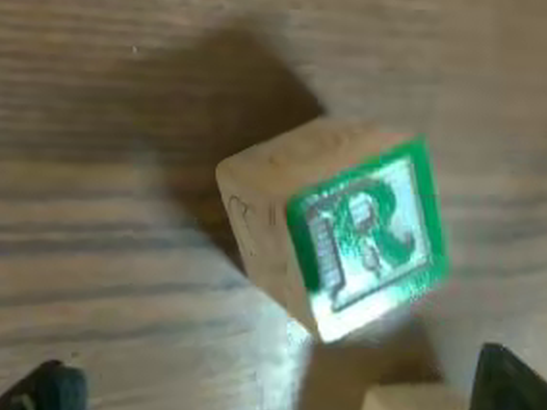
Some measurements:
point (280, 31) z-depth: 12.9 centimetres
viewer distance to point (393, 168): 11.2 centimetres
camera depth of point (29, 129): 11.2 centimetres
